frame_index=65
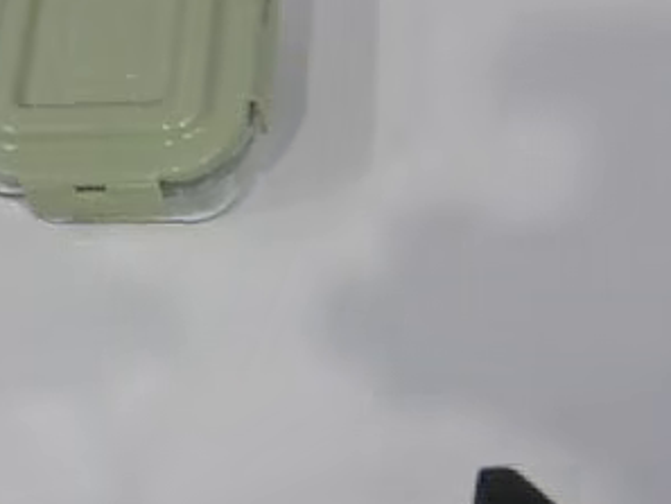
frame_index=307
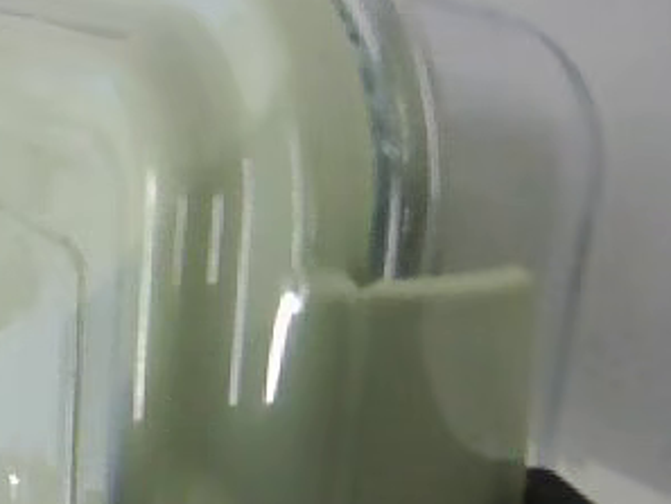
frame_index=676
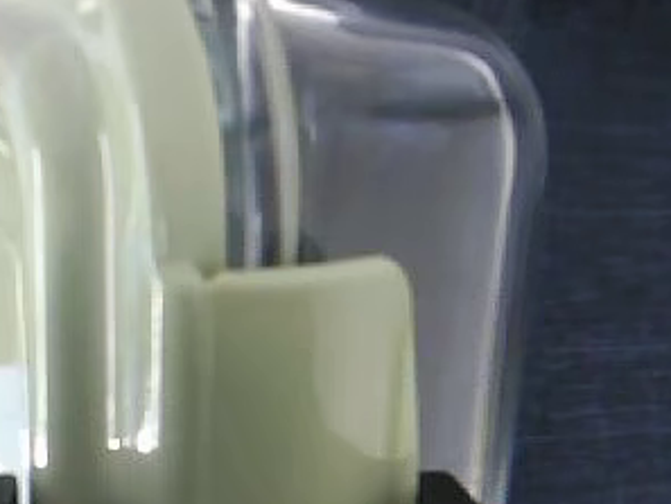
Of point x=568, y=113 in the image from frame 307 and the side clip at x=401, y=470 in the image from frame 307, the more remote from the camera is point x=568, y=113 in the image from frame 307.
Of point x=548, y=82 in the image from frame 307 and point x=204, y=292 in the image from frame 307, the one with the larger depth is point x=548, y=82 in the image from frame 307.
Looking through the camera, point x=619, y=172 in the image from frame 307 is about 13cm away.
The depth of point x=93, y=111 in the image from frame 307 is 10cm.
